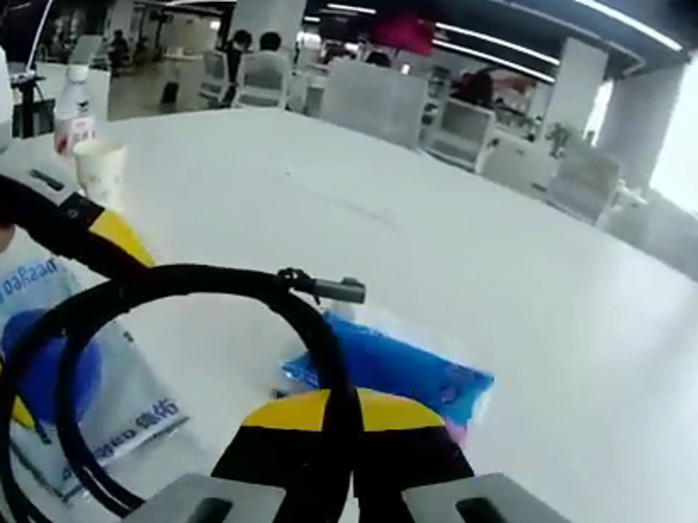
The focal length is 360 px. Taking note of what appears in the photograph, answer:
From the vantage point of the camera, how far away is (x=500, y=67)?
4.319 m

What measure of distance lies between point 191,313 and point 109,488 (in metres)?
0.206

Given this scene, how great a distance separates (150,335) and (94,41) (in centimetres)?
298.7

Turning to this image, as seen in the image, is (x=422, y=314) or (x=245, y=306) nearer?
(x=245, y=306)

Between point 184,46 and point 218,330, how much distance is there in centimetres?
534.5

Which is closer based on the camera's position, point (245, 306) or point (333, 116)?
point (245, 306)

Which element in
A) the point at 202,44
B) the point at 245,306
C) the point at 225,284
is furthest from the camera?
the point at 202,44

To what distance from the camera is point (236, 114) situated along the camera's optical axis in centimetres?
100.7

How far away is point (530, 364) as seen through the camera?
33.1cm

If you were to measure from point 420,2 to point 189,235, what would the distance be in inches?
205.63

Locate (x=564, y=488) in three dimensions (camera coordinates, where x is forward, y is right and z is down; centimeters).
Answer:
(20.3, 16.8, 18.2)

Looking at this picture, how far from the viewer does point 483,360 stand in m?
0.325

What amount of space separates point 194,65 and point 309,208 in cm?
443.9

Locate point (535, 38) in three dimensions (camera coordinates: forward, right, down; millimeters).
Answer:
(4019, 2794, -3199)

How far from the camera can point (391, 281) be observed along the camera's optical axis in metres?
0.411

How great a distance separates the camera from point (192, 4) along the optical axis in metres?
3.766

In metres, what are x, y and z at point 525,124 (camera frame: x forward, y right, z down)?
(4.636, 2.656, -1.981)

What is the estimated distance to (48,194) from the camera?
0.134 metres

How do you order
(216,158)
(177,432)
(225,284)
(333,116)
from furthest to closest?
(333,116) > (216,158) > (177,432) > (225,284)

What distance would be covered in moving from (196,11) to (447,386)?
5.534 metres

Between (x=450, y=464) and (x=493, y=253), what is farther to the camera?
(x=493, y=253)

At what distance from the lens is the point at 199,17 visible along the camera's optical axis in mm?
3887

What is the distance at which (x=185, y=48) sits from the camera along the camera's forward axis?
4071mm
